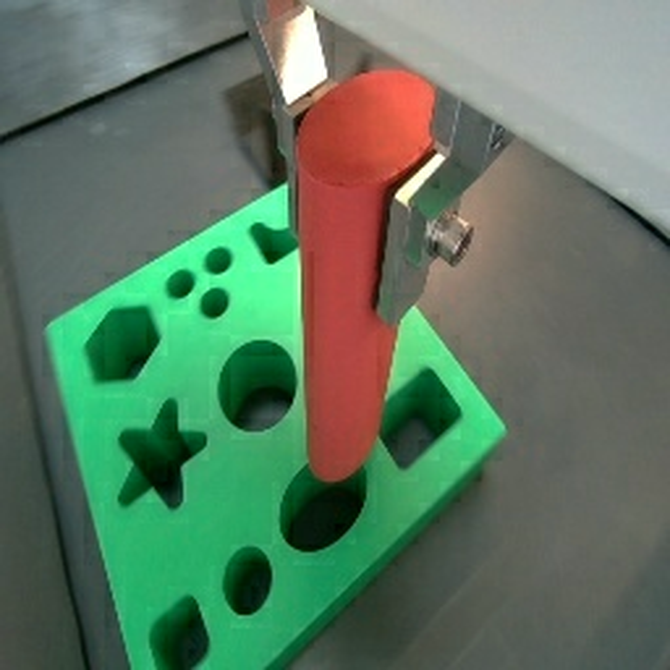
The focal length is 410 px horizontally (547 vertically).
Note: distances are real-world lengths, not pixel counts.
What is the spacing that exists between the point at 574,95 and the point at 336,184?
0.198 ft

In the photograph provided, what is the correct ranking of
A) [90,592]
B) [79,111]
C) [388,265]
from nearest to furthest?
[388,265] → [90,592] → [79,111]

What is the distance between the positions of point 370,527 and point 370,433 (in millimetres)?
52

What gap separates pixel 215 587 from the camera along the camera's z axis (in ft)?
0.72

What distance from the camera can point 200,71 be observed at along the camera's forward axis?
20.70 inches

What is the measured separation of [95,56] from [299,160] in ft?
1.65

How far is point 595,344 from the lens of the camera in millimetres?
342

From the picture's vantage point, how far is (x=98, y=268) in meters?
0.38

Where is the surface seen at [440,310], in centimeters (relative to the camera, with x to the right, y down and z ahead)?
(9.9, -1.8, 35.7)

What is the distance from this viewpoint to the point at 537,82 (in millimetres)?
65

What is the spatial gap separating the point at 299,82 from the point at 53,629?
10.47 inches

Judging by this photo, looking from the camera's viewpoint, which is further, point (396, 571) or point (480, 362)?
point (480, 362)

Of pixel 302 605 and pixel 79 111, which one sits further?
pixel 79 111

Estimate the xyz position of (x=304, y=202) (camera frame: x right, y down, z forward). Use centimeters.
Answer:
(-0.7, -3.0, 12.2)

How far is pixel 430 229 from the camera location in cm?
10.8

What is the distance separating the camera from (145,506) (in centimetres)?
23.8

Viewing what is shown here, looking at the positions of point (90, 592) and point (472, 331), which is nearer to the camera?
point (90, 592)

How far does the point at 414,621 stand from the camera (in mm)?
255

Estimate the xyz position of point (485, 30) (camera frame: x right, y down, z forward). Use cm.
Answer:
(2.6, -3.8, 6.6)

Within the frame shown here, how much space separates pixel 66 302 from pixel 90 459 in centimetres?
16.6

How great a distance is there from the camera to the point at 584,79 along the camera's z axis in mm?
60

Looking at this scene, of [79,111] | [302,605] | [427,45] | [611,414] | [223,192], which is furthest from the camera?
[79,111]

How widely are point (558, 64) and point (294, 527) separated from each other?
25.7cm
